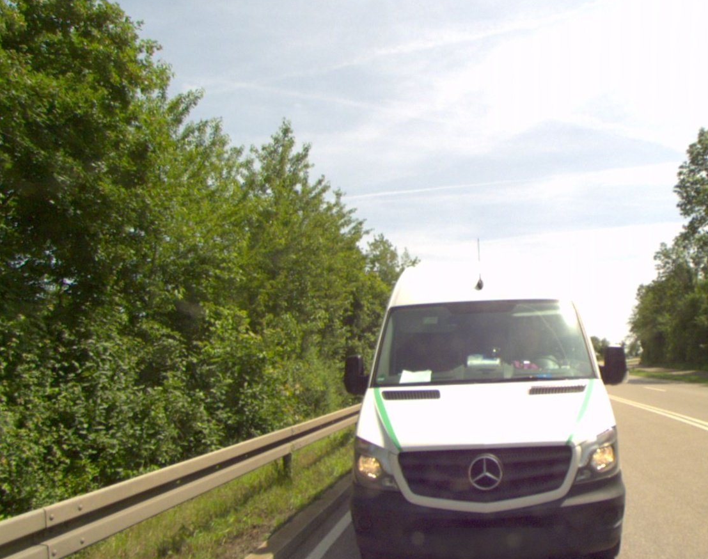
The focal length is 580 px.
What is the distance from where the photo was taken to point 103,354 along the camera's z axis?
26.7ft

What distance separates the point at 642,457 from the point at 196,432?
7.51m

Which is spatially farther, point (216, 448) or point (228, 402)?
point (228, 402)

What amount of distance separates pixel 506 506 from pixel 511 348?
2.48 metres

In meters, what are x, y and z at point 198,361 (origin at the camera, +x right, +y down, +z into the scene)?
(-2.49, 1.46, 10.73)

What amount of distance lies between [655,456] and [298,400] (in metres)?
8.03

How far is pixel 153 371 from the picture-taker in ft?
32.3

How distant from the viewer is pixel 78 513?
715cm

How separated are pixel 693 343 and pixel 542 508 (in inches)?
2583

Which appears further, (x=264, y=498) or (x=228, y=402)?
(x=228, y=402)

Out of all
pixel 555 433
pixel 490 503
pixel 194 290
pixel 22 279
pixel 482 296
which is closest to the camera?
pixel 490 503

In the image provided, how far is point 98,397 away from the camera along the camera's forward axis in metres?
7.94

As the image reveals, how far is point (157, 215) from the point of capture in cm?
743

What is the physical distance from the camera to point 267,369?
11060 mm

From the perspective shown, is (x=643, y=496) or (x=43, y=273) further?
(x=43, y=273)

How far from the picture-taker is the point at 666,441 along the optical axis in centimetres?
1074

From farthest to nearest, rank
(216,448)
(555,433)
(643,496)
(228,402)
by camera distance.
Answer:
(228,402), (216,448), (643,496), (555,433)

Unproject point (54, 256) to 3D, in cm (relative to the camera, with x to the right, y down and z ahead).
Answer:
(-395, -23, 937)

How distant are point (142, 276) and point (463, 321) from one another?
7165mm

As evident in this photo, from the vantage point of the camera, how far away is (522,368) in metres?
5.25

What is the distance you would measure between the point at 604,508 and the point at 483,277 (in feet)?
8.65

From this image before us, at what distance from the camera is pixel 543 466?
3353 mm

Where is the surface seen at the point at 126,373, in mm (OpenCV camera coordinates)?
(-3070, 1414, 9151)
